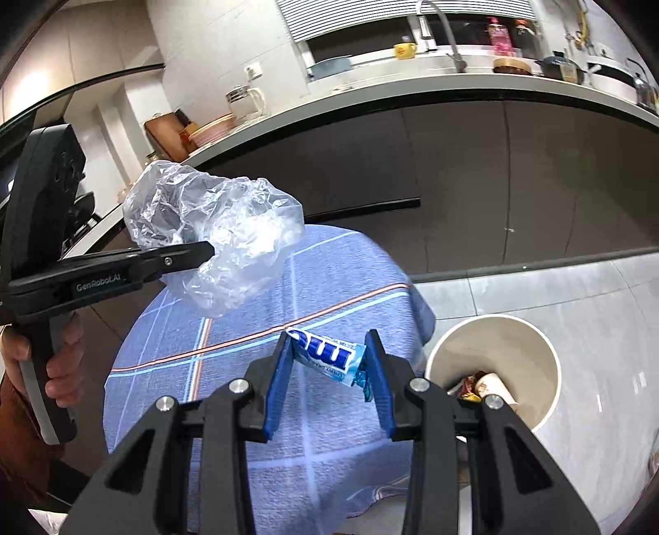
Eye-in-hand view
Is the cloth-covered bench at (x=173, y=371) less than 10 centimetres from the camera? Yes or no? No
150 centimetres — is the surface at (x=400, y=200) closer than that to the camera? Yes or no? Yes
Say the depth of the surface at (x=489, y=334). 33.2 centimetres
What's the range from the camera to the surface at (x=456, y=337)? 33.4 centimetres
Can you tell how far the surface at (x=384, y=341) is from the camera? 24.3 centimetres
I need the actual distance from the surface at (x=400, y=200) to the cloth-covered bench at (x=173, y=371), not the on-screen one. 79.9 centimetres
